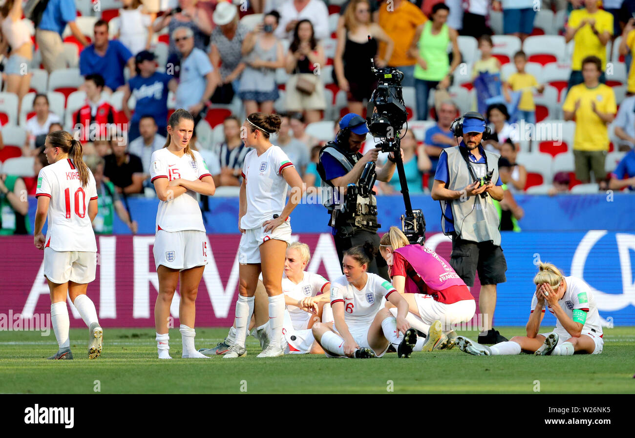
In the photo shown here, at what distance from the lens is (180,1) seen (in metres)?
15.6

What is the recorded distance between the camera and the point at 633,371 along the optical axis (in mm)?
6348

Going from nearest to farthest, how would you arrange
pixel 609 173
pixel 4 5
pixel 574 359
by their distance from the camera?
pixel 574 359 < pixel 609 173 < pixel 4 5

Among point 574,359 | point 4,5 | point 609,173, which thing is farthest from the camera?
point 4,5

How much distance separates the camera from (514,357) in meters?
7.44

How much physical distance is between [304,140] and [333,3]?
4031 millimetres

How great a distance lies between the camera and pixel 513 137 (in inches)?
554

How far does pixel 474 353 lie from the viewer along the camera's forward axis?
7660 millimetres

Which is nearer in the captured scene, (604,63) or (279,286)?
(279,286)

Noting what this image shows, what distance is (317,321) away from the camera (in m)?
8.85

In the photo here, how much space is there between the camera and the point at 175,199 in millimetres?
7543

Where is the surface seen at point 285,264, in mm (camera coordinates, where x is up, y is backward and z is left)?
(-452, -9008, 321)

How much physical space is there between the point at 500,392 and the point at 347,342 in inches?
90.2

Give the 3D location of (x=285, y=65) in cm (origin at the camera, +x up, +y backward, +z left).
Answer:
(255, -1513, 52)

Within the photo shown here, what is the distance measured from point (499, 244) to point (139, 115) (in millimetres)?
7453

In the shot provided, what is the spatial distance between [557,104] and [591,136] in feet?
5.90

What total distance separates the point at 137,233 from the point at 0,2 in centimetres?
648

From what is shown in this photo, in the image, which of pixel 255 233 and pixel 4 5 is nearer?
pixel 255 233

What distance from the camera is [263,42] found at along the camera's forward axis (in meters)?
14.9

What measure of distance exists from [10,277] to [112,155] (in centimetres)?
241

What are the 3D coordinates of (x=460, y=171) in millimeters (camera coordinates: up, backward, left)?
(470, -9078, -1430)

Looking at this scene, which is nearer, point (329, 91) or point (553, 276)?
point (553, 276)

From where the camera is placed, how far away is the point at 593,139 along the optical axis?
542 inches
